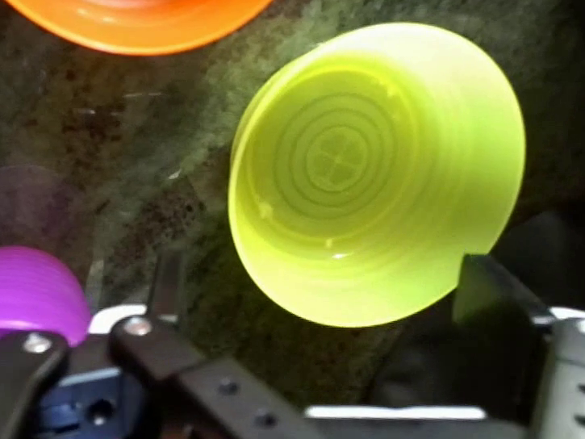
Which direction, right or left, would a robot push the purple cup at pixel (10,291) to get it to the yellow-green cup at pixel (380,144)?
right
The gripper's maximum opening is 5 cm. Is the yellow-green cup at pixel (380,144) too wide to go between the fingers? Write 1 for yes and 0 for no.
1
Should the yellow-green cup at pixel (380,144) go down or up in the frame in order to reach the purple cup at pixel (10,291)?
down
